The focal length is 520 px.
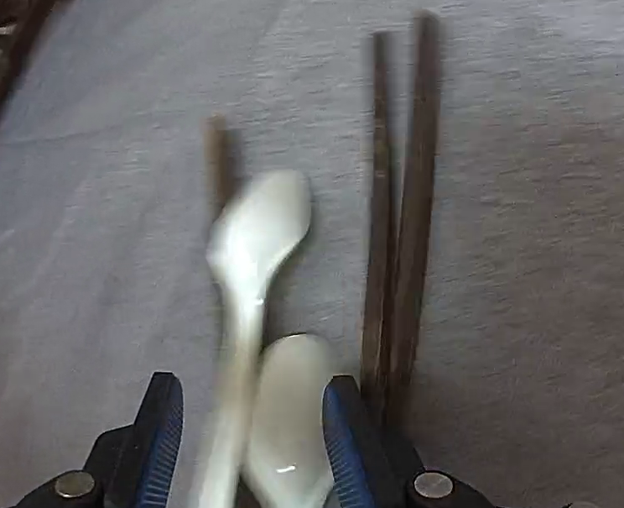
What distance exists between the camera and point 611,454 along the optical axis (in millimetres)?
94

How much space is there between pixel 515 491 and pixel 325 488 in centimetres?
4.8

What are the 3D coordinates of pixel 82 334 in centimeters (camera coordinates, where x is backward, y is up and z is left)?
(-21.9, -3.8, 10.5)

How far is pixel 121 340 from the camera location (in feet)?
0.660

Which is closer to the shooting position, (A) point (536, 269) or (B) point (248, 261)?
(A) point (536, 269)

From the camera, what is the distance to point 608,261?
10.9 centimetres

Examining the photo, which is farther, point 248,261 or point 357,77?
point 357,77

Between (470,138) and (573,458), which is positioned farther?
(470,138)

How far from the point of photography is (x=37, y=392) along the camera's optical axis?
0.227 m

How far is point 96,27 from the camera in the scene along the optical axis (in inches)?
14.70

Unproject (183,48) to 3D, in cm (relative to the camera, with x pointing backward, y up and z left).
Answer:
(-26.2, 11.4, 6.9)

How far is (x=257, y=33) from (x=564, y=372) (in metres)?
0.194

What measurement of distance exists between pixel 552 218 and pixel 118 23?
343 mm

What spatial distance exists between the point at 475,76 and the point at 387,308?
76 millimetres

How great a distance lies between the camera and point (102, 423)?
189 mm

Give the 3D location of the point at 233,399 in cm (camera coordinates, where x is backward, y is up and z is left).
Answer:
(-13.7, -4.0, 2.1)

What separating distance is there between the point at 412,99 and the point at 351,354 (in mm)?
82

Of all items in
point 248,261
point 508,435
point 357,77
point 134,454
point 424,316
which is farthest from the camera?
point 357,77

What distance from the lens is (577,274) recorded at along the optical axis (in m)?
0.113

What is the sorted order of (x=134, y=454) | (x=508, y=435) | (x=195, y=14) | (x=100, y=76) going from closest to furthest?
(x=134, y=454) → (x=508, y=435) → (x=195, y=14) → (x=100, y=76)

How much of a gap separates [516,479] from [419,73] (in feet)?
0.409

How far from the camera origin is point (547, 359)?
11.1cm

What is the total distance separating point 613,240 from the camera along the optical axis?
0.362 ft
